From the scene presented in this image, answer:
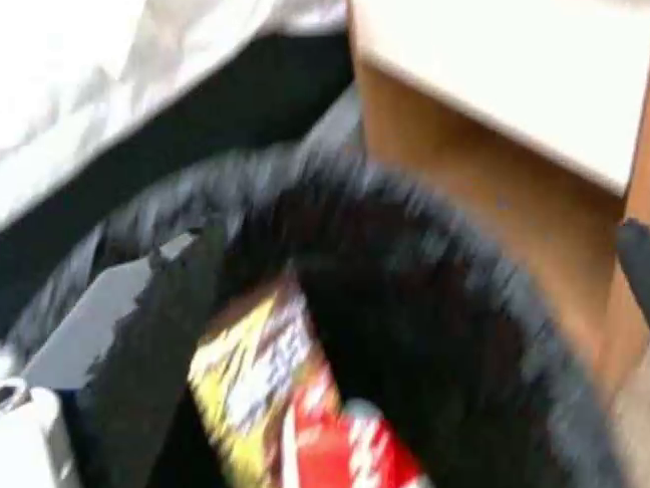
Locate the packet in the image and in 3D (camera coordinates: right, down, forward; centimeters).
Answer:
(354,485), at (1.7, 10.2, 28.0)

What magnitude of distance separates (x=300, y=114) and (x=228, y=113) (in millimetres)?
120

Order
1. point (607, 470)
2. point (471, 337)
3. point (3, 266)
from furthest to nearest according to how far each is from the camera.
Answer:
point (3, 266)
point (471, 337)
point (607, 470)

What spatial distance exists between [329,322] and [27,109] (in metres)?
0.353

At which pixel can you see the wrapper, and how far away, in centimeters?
(240,371), 29.1 centimeters

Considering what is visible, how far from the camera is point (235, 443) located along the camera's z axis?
0.292 metres

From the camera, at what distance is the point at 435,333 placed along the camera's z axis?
26.2 cm

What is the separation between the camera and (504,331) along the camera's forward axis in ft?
0.710

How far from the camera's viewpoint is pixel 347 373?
1.081 feet

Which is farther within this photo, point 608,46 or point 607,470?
point 608,46

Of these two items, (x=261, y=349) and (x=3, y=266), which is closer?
(x=261, y=349)

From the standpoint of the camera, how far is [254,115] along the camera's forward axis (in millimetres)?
713

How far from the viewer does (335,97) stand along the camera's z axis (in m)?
0.788

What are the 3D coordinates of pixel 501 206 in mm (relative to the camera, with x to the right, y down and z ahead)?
(270, -44, 724)

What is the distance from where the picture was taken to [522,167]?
757mm

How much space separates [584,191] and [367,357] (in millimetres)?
540

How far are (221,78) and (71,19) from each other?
21.5 centimetres

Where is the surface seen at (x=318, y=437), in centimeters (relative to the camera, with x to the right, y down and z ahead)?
(-0.3, 8.3, 28.7)

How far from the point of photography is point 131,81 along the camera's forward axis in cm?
54.1
